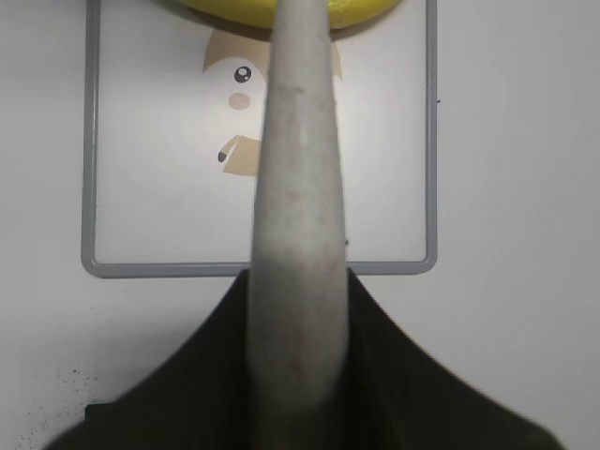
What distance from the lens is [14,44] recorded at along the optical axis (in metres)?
0.284

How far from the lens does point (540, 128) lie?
32.3 centimetres

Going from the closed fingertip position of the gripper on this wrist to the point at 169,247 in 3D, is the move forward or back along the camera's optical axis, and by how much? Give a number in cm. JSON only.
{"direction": "forward", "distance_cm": 16.6}

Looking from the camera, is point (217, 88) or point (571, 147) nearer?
point (217, 88)

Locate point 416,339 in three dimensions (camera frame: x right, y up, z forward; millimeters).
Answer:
(77, -89, 310)

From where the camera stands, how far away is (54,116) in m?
0.286

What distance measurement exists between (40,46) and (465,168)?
11.18 inches

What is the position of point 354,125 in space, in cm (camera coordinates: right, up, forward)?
(3.5, 5.4, 30.3)

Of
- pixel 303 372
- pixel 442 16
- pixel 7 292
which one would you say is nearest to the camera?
pixel 303 372

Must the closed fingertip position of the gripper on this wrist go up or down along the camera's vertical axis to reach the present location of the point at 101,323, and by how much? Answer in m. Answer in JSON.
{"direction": "down", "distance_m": 0.047}

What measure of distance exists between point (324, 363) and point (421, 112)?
0.259 m

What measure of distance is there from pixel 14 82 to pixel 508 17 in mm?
326

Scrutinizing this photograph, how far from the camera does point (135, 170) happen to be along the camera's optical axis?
0.287m

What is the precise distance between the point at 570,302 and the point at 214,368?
32.2cm

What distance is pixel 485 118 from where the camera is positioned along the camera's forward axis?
1.045ft

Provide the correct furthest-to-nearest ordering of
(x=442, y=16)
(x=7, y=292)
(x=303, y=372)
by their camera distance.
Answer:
(x=442, y=16), (x=7, y=292), (x=303, y=372)

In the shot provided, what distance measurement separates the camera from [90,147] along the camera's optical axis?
11.21 inches

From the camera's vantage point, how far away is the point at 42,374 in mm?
282

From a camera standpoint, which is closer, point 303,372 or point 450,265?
point 303,372

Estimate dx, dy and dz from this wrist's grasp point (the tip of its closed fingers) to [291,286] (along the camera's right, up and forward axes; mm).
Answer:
(-1, 12, -44)

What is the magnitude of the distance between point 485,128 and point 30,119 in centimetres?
29.4

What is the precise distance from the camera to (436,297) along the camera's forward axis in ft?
1.024

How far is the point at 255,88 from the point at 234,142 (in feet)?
0.123

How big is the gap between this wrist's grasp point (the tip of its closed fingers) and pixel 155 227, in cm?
18.9

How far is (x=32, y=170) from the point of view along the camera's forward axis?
11.17 inches

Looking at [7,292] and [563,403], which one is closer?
[7,292]

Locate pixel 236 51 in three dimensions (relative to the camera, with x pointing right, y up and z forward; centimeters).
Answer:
(-4.2, 10.0, 29.5)
